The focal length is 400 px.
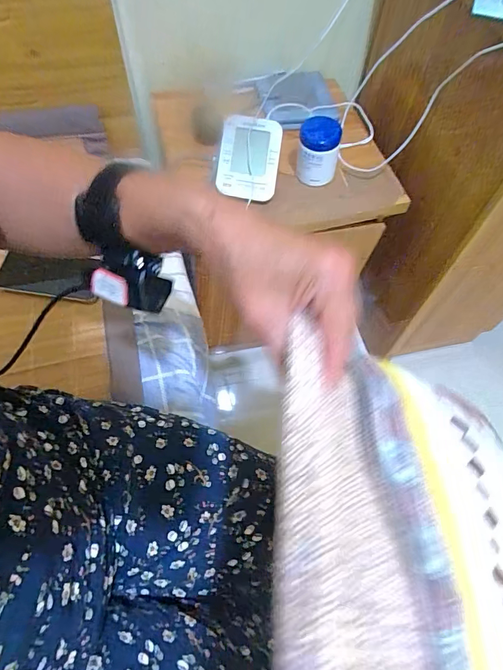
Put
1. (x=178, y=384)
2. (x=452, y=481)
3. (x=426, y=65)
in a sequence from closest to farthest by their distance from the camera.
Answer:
1. (x=452, y=481)
2. (x=178, y=384)
3. (x=426, y=65)

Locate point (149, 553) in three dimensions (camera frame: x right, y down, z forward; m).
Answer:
(-0.096, 0.205, 0.378)

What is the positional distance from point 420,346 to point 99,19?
96.4 cm

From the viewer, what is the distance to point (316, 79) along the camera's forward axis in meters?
0.772

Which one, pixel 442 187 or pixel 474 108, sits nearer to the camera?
pixel 474 108

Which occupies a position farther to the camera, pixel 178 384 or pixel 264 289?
pixel 178 384

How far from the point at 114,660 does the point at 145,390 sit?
29.3cm

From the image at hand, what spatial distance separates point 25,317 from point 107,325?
134mm

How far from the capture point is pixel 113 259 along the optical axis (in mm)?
296

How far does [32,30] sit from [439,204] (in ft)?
2.258

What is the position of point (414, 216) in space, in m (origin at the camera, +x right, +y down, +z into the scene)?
(0.293, -0.213, 0.716)

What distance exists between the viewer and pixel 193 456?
16.44 inches

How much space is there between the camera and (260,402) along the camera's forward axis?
1075 mm

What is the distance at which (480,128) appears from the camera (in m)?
0.587

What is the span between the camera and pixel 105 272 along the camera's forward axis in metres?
0.294

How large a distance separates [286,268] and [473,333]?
99.3cm

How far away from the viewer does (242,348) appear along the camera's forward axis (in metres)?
1.089

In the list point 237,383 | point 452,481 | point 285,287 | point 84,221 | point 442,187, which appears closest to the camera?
point 285,287

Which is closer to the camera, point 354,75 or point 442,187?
point 442,187

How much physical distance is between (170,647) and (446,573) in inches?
10.08

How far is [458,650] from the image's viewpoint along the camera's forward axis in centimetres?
24.6

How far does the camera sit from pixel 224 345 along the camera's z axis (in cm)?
109.3

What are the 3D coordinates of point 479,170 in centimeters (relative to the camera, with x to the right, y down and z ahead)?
(35.1, -25.4, 61.4)
